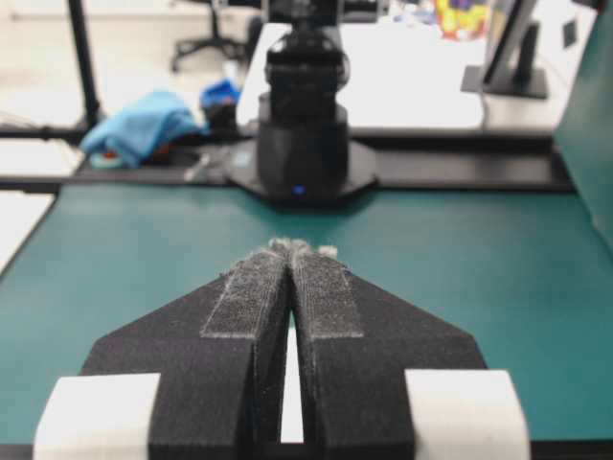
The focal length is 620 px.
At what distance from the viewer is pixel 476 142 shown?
924mm

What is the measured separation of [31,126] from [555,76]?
965 millimetres

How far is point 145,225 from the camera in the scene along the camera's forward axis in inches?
28.56

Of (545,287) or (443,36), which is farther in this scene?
(443,36)

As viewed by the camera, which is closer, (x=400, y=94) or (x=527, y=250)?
(x=527, y=250)

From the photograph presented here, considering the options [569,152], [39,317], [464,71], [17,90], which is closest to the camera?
[39,317]

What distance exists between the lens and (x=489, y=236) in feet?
2.371

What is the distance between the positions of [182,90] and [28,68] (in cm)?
94.8

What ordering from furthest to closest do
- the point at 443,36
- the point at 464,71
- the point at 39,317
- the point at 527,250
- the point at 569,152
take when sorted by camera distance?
the point at 443,36, the point at 464,71, the point at 569,152, the point at 527,250, the point at 39,317

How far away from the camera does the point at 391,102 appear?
1087 mm

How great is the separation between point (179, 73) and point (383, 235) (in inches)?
104.94

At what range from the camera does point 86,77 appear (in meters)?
0.918

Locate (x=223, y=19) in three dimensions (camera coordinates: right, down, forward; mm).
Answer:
(-469, -1303, 3693)

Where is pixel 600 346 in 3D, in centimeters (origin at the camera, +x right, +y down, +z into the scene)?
(27.2, 9.8, 56.8)

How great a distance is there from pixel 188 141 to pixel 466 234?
42.1cm

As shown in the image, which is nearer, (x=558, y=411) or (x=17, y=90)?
(x=558, y=411)

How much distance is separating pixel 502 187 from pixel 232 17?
321.3cm

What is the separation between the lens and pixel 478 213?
0.767m

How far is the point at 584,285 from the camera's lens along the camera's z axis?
0.647 meters

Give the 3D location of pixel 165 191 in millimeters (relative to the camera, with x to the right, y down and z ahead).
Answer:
(-176, -61, 796)

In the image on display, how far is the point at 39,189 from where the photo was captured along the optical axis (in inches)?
31.29

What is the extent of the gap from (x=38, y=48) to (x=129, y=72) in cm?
81.0

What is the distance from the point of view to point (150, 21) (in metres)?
3.994
